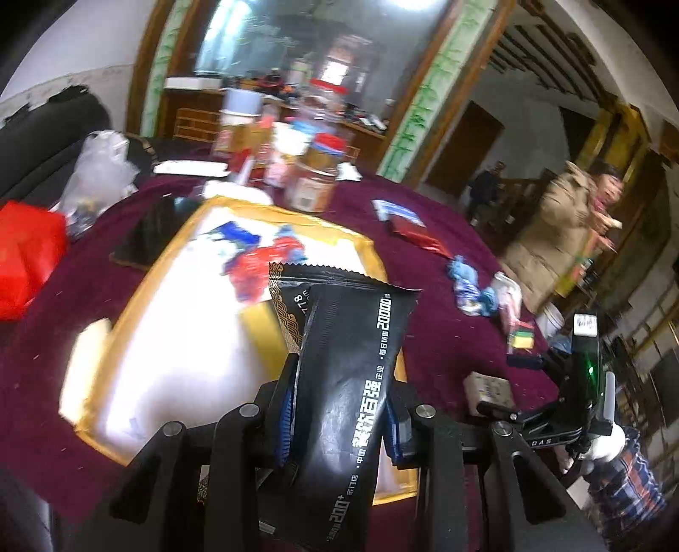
depth at pixel (x=303, y=375) (cm): 9.2
pixel (x=512, y=119) depth from viewpoint (cm): 333.2
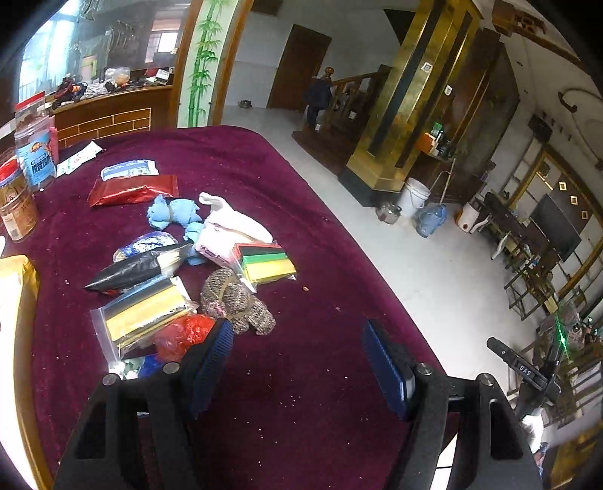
depth at pixel (x=394, y=98) (cm): 152.5
pixel (x=399, y=177) depth from viewpoint (cm): 204.6
